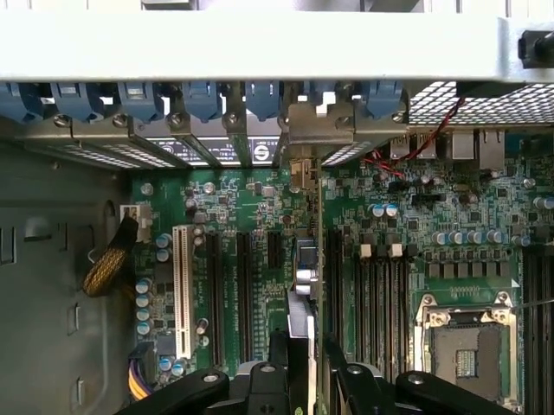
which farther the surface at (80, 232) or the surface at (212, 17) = surface at (80, 232)
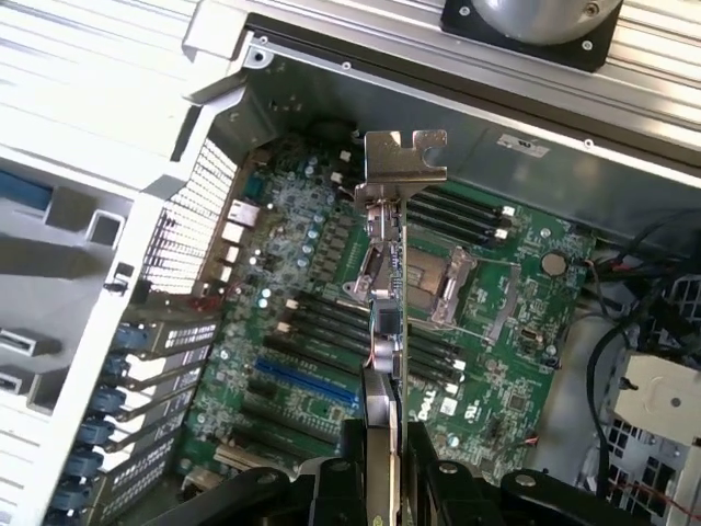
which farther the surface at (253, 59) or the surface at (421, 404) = surface at (421, 404)
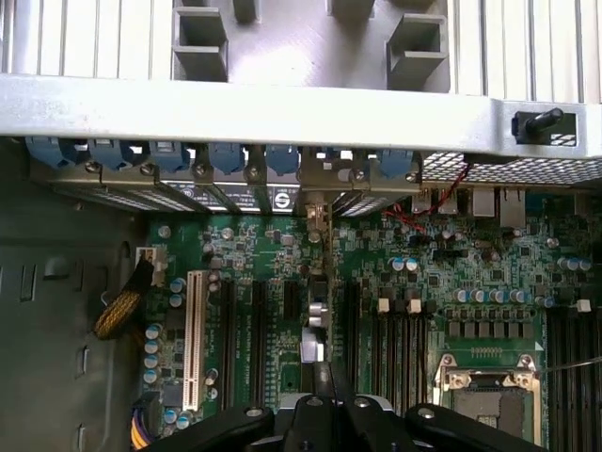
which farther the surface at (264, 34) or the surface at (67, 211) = surface at (264, 34)
